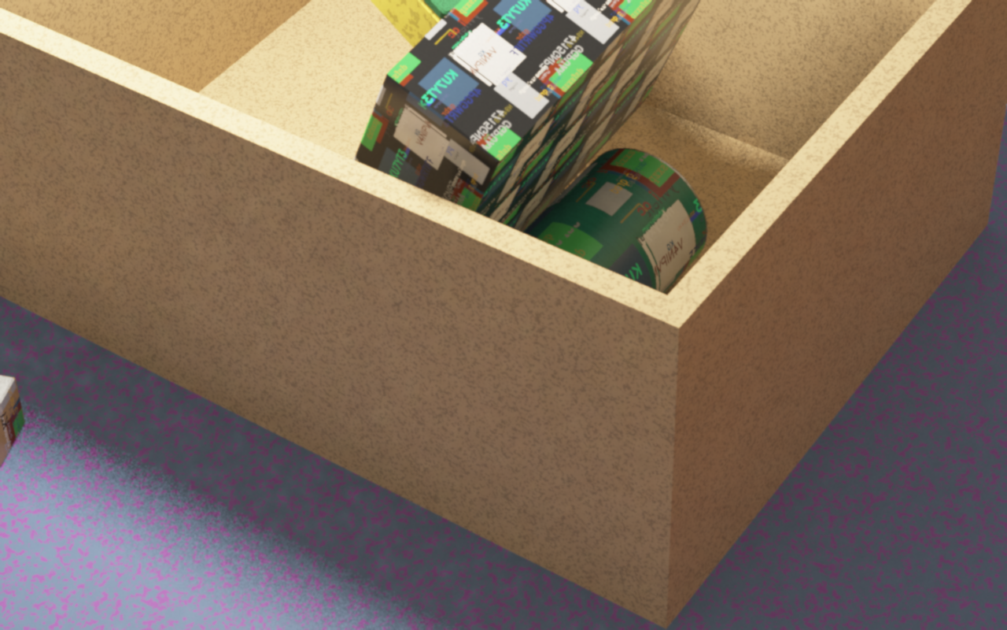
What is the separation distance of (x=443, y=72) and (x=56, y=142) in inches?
7.95

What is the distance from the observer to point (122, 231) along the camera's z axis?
1031 mm

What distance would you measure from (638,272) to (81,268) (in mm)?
251

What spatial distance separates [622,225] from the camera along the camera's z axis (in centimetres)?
105.5

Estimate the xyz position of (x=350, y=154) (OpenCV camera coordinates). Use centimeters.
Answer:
(-7.7, -8.1, 119.4)

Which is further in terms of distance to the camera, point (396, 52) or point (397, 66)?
point (396, 52)

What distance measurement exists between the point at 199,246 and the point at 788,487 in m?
0.274

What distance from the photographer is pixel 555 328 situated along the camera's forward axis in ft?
2.941

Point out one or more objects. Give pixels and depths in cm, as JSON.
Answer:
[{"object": "box", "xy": [517, 98], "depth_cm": 91.4}]

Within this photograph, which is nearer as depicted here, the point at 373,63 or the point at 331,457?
the point at 331,457

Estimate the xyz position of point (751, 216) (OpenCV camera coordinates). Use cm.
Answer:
(9.4, -3.7, 89.9)

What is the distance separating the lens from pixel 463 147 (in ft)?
2.967

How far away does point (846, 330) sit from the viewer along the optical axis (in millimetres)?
1024

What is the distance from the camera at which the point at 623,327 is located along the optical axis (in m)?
0.873

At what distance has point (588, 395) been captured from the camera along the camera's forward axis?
909 mm

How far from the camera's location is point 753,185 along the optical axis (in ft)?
3.839

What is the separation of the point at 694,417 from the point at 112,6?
15.83 inches
